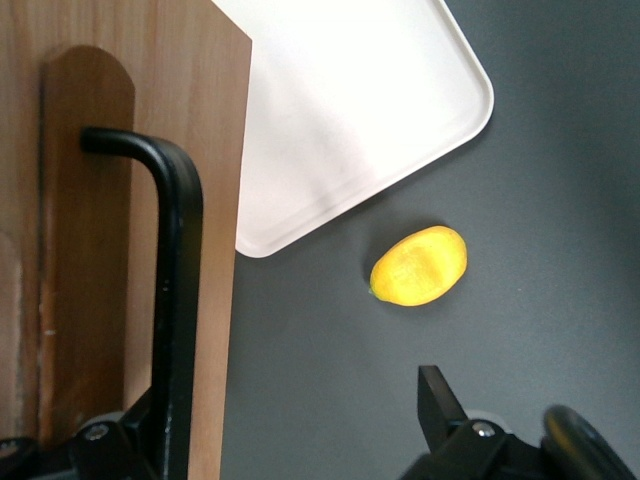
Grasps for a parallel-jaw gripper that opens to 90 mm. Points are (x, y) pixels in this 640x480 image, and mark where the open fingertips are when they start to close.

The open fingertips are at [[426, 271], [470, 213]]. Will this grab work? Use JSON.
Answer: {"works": false, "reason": "finger_hits_object"}

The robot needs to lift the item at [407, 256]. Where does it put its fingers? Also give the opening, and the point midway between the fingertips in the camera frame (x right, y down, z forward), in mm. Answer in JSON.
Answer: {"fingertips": [[388, 232], [445, 299]], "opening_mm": 75, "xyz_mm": [79, 22, 332]}

